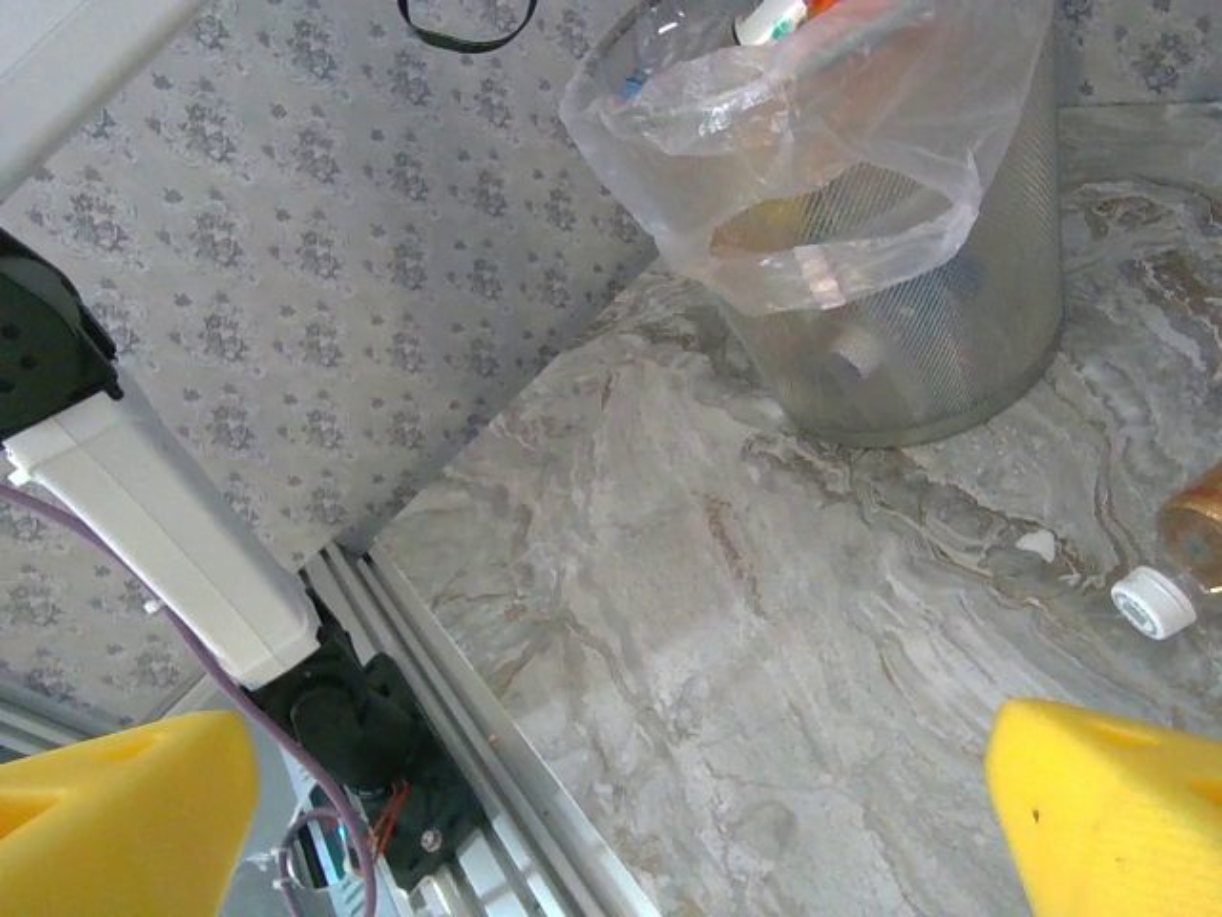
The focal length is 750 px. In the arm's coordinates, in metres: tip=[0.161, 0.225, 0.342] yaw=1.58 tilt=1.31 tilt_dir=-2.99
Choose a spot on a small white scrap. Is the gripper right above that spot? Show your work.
Small white scrap: pixel (1041, 543)
Spot straight below the gripper: below the image
Offset right in the image ≈ 0.102 m
Offset up in the image ≈ 0.233 m
Image right, in the arm's axes = (cos(yaw), sin(yaw)) = (cos(1.58), sin(1.58)) = (-0.009, 1.000)
Image up, in the arm's axes = (-sin(yaw), cos(yaw)) = (-1.000, -0.009)
Move = offset right * image right + offset up * image up = 0.102 * (-0.009, 1.000) + 0.233 * (-1.000, -0.009) = (-0.234, 0.100) m
New position = tip + move = (0.161, 0.225) + (-0.234, 0.100) = (-0.073, 0.325) m
Length of the move = sqrt((-0.234)^2 + 0.100^2) = 0.254 m
Lined up (within 0.02 m)? 0.254 >= 0.02, so no
